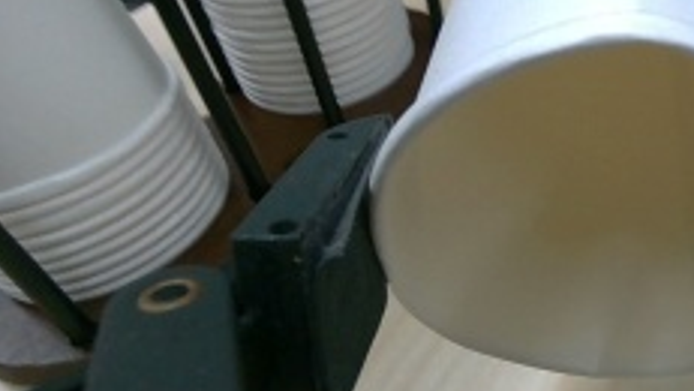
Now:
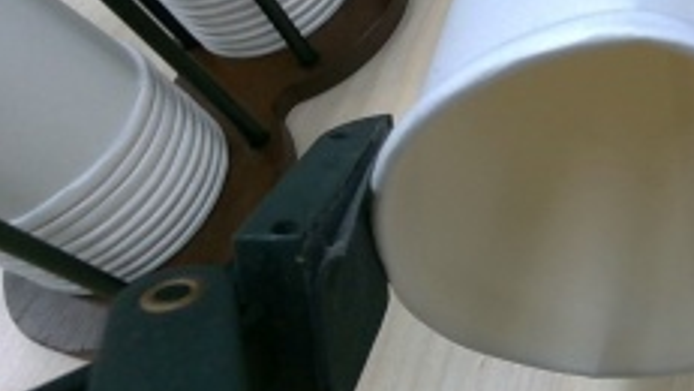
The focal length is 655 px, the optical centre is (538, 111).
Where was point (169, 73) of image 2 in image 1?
[200, 109]
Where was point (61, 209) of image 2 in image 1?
[35, 198]
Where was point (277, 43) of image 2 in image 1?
[313, 106]
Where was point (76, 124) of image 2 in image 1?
[85, 118]
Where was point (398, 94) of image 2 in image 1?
hidden
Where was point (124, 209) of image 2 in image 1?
[99, 218]
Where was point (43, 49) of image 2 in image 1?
[84, 38]
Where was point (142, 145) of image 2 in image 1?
[141, 159]
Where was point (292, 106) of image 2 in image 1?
hidden
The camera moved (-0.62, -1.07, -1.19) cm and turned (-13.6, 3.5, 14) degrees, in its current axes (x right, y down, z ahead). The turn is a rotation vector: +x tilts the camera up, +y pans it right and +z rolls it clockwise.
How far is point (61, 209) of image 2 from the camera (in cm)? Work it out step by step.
Match in image 1: (35, 198)
Lens distortion: small
Without the rotation = (35, 198) rotated by (13.6, -3.5, -14) degrees = (1, 171)
Shift in x = 1 - 61 = -60 px
Pixels from centre = 1 - 538 = -537 px
Depth = (focal length · move right - pixels from centre · move ahead) / shift = (655 · (-0.62) - (-537) · (-1.19)) / (-60) = (-406.1 - 639.03) / (-60) = -1045.13 / (-60) = 17.4 cm
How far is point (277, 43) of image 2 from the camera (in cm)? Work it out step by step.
Match in image 1: (313, 106)
Lens distortion: small
Without the rotation = (313, 106) rotated by (13.6, -3.5, -14) degrees = (249, 10)
Shift in y = 10 - 43 = -33 px
Pixels from centre = 10 - 111 = -101 px
Depth = (focal length · move down - pixels from centre · move ahead) / shift = (655 · (-1.07) - (-101) · (-1.19)) / (-33) = (-700.85 - 120.19) / (-33) = -821.04 / (-33) = 24.9 cm
